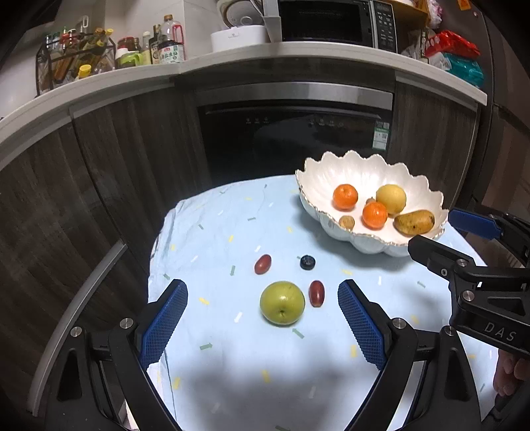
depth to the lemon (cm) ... 30.2
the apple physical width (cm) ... 4.7
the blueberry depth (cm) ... 26.6
